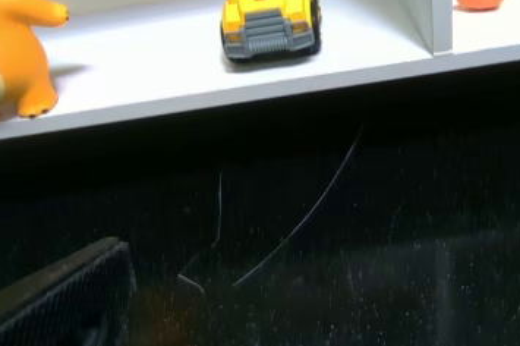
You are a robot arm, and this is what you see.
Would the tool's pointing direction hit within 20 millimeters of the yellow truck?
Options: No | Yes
No
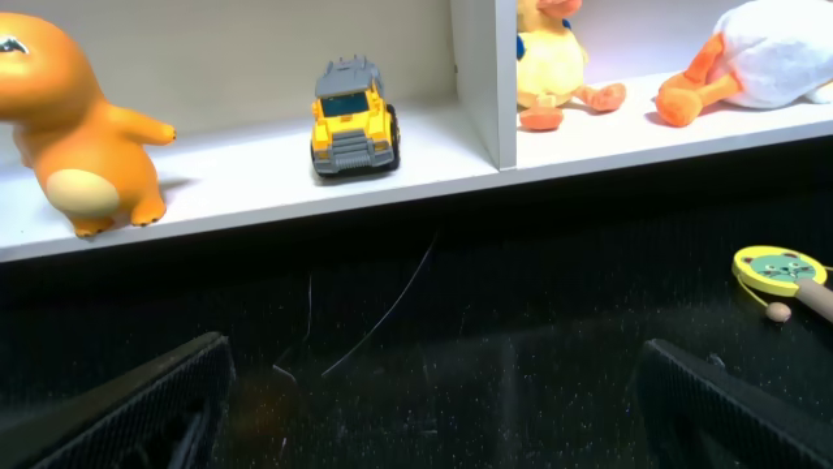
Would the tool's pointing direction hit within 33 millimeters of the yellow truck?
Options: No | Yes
No
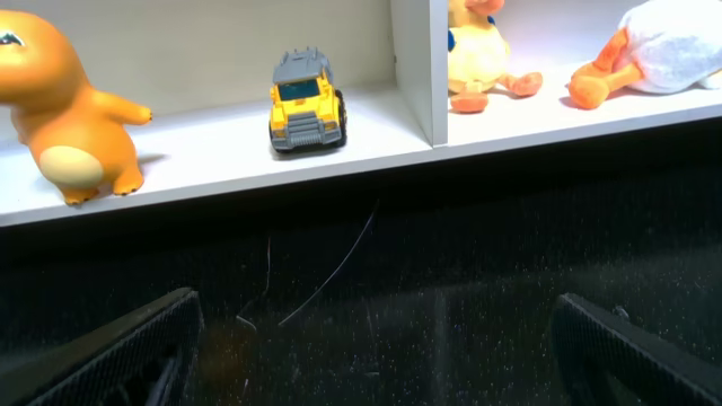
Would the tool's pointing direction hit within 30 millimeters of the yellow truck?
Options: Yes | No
No
